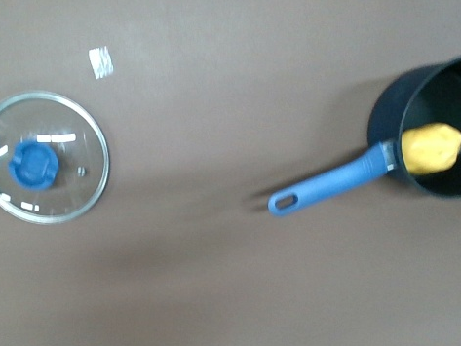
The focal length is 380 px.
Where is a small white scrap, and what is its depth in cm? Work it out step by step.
Location: (101, 62)
Edge pixels: (97, 48), (105, 76)
Size in pixels = √((105 − 97)² + (76 − 48)²) = 29 px
Real size ≈ 3.4 cm
Depth = focal length × real size ÷ size in pixels = 380 × 3.4 ÷ 29 = 44.6 cm
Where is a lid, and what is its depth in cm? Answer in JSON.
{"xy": [42, 156], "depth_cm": 45.9}
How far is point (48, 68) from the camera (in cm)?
46.9
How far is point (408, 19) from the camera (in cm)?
48.1
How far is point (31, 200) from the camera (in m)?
0.514
